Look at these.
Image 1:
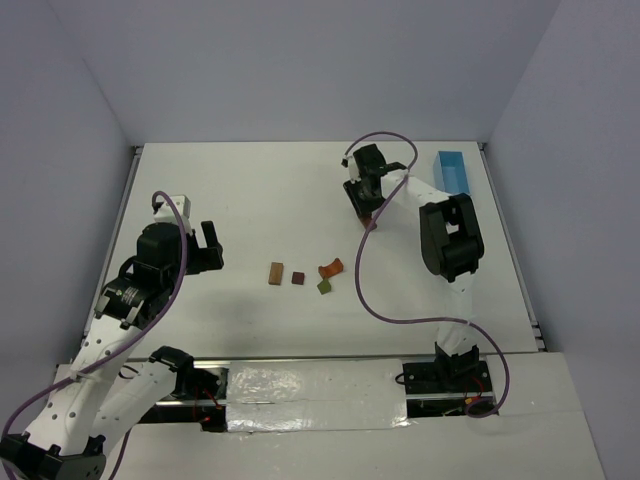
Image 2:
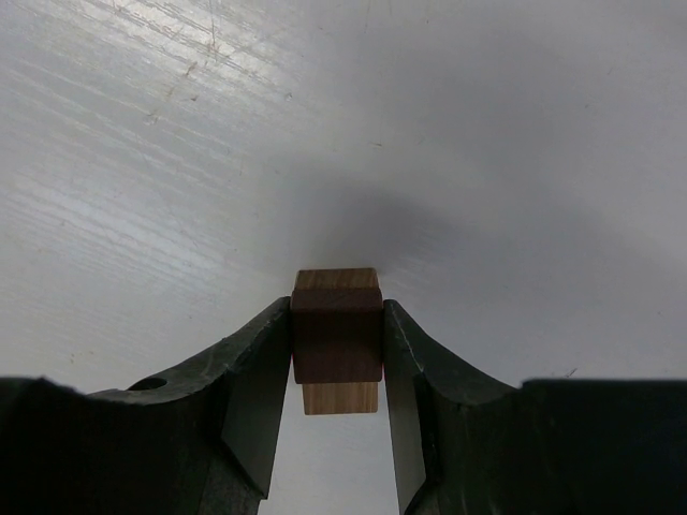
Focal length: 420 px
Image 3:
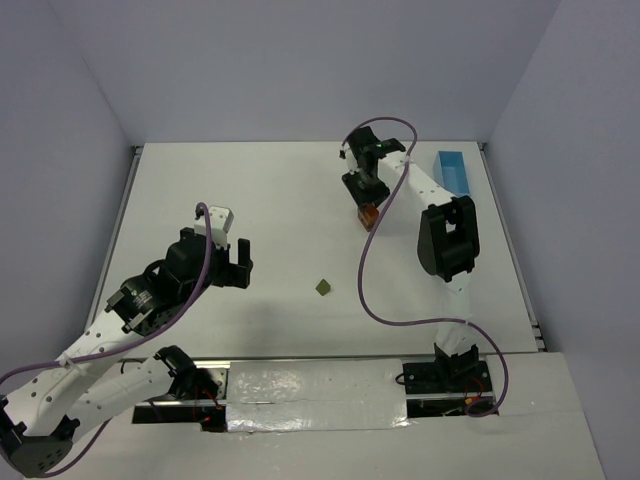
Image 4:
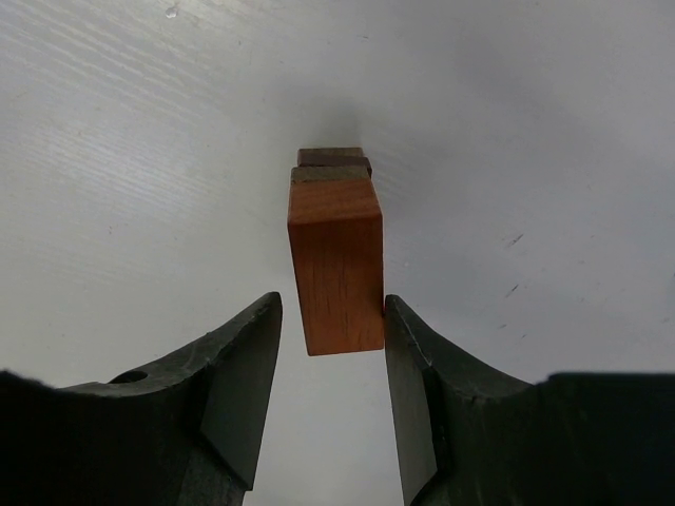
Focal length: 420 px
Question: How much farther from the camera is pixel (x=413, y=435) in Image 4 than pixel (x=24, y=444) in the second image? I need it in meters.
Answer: 0.049

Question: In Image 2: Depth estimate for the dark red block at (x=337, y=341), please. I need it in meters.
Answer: 0.138

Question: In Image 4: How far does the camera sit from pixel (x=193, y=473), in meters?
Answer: 0.070

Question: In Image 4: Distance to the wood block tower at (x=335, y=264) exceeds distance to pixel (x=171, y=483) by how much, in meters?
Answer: 0.072

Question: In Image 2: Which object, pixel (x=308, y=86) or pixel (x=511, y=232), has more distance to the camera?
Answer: pixel (x=511, y=232)

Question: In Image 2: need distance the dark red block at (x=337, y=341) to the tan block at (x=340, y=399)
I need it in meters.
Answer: 0.037

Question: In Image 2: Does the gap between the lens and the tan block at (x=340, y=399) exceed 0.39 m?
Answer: No

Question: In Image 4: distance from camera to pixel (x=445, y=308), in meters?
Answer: 0.252

